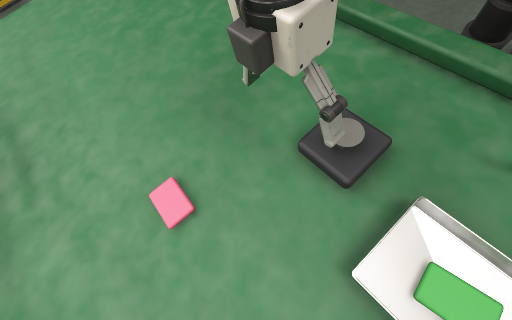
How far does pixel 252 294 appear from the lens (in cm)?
37.3

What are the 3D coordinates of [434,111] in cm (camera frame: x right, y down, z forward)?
(33.5, -9.1, 44.8)

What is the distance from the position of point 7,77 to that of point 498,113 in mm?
1264

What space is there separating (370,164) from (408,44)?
0.297 meters

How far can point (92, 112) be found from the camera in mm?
611

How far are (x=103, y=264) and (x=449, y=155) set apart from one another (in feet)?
2.111

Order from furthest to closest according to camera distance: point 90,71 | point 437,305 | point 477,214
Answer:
point 90,71, point 477,214, point 437,305

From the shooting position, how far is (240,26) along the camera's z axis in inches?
7.39

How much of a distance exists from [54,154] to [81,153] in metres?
0.076

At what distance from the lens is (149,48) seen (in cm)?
68.1

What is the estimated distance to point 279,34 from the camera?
7.06 inches

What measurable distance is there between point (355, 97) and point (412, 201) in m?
0.232

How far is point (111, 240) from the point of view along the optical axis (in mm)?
453

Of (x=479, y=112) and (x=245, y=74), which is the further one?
(x=479, y=112)

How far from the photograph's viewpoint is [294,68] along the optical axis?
19.9 cm

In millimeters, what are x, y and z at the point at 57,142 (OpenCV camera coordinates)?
(-490, -43, 588)

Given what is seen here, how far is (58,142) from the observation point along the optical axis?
0.587 m

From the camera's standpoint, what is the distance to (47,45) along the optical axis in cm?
78.3

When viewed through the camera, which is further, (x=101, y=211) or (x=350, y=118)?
(x=101, y=211)

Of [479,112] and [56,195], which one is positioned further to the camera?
[56,195]

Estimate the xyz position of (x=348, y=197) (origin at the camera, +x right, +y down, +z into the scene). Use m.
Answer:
(0.159, 0.064, 0.409)

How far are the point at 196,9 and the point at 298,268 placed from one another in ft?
2.482

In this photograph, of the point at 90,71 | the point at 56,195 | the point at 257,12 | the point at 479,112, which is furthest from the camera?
the point at 90,71
